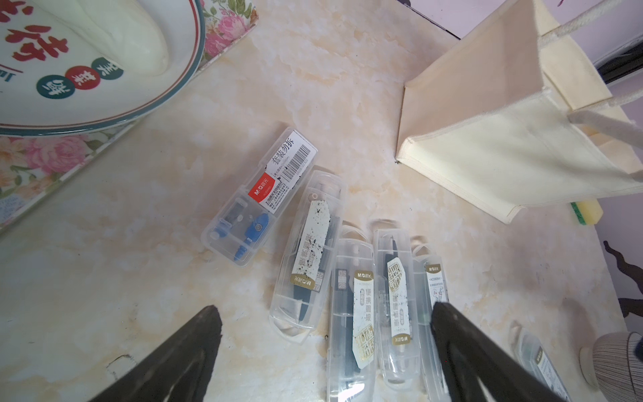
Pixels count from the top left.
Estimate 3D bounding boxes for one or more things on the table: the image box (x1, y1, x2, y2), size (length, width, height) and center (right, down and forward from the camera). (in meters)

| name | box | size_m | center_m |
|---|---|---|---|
| clear plastic pen case | [270, 171, 348, 343] | [0.140, 0.044, 0.020] | [-0.010, 0.039, 0.205] |
| clear plastic pen case | [374, 229, 421, 390] | [0.140, 0.045, 0.019] | [0.071, 0.096, 0.228] |

